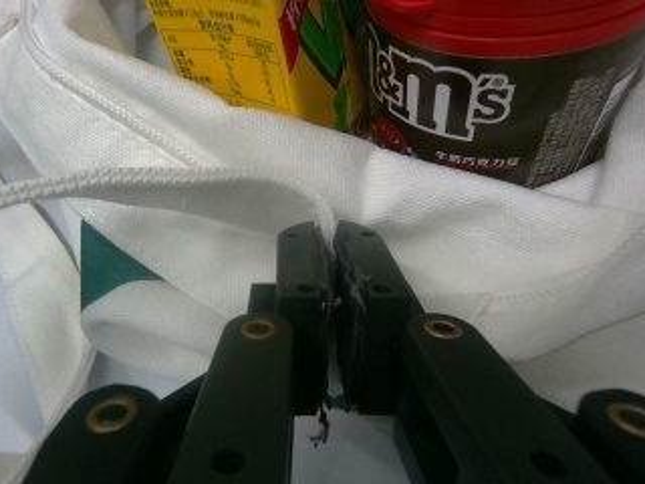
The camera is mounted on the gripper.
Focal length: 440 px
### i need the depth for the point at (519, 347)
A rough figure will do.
Roughly 92 mm.

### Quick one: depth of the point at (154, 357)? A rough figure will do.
Depth: 100 mm.

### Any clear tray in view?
no

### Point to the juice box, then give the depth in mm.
(259, 49), 106 mm

